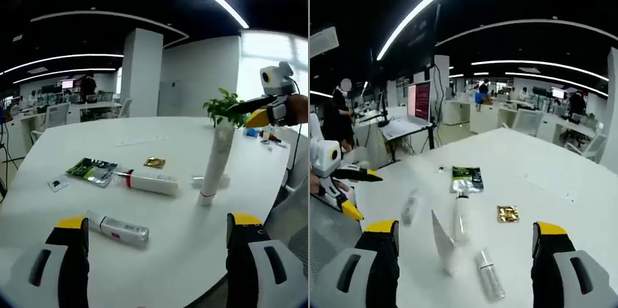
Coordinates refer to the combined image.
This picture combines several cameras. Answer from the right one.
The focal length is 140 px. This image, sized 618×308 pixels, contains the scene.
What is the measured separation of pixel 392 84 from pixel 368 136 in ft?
11.869

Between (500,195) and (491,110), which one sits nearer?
(500,195)

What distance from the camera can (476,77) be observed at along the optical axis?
5305 mm

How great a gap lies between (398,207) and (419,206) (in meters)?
0.069

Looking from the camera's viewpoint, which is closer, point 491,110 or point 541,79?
point 491,110

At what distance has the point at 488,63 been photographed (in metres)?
4.840

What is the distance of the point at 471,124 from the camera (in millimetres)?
3309

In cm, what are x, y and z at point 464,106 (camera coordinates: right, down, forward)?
(3.2, -144.9, 393.4)

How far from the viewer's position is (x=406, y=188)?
1.480 ft

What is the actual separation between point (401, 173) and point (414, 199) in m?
0.217

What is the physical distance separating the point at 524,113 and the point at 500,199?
1.533 m

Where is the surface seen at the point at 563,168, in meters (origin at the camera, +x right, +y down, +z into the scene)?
(0.529, 0.070, 0.581)

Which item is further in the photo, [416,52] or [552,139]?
[552,139]

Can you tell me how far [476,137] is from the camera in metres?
0.936

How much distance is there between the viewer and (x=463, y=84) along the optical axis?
17.674ft

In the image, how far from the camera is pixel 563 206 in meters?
0.360

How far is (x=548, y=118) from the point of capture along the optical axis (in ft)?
6.722
